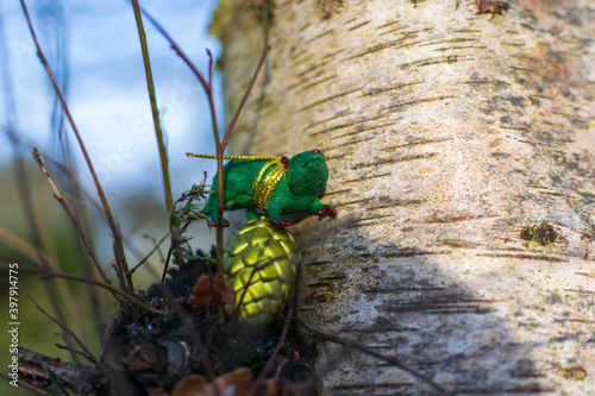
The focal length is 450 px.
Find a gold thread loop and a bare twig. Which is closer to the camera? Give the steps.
Gold thread loop: at (268, 180), depth ≈ 23.8 cm
Bare twig: at (214, 132), depth ≈ 17.9 cm
Comparison: 17.9 < 23.8
Closer: bare twig
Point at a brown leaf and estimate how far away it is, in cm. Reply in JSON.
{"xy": [213, 293], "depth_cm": 19.3}
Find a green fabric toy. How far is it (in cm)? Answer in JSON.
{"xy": [273, 187], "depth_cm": 23.7}
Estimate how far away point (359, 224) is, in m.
0.226
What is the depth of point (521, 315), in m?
0.194
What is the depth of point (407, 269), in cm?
20.8
